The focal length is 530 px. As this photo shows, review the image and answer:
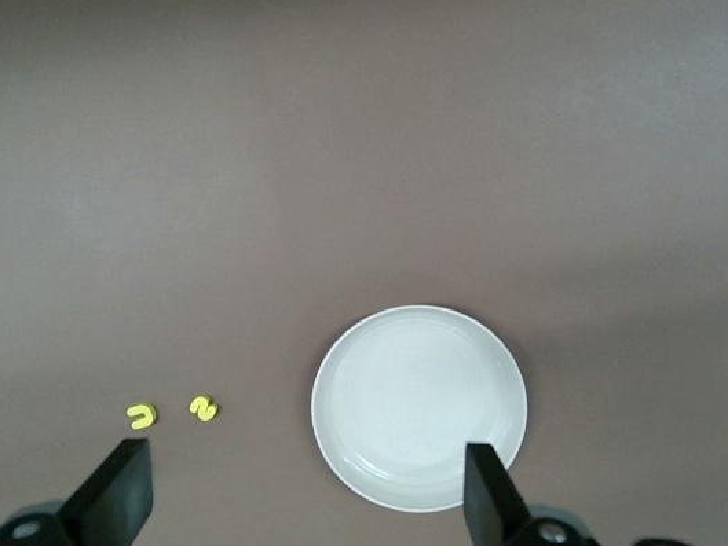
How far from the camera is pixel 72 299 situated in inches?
20.34

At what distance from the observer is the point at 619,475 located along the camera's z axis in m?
0.52

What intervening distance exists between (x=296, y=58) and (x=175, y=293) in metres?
0.25

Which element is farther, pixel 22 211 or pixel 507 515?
pixel 22 211

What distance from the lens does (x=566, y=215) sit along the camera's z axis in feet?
1.61

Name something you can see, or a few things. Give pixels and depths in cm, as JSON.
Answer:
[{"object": "empty beige plate", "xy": [417, 407], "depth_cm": 51.5}]

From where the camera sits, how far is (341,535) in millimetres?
538

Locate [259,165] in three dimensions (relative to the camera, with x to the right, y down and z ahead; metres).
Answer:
(-0.098, -0.101, 0.495)

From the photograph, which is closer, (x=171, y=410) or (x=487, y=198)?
(x=487, y=198)

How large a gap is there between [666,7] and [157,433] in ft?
2.04

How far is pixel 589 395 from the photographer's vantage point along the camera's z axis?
0.51 m

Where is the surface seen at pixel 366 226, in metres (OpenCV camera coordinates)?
(0.002, -0.044, 0.499)

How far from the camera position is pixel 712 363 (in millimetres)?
503

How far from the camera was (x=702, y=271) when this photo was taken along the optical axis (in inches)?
19.42

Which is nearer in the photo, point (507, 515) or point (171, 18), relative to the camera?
point (507, 515)

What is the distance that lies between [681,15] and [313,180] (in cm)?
35.8

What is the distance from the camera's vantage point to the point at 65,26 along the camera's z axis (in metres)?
0.49

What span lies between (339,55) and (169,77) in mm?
160
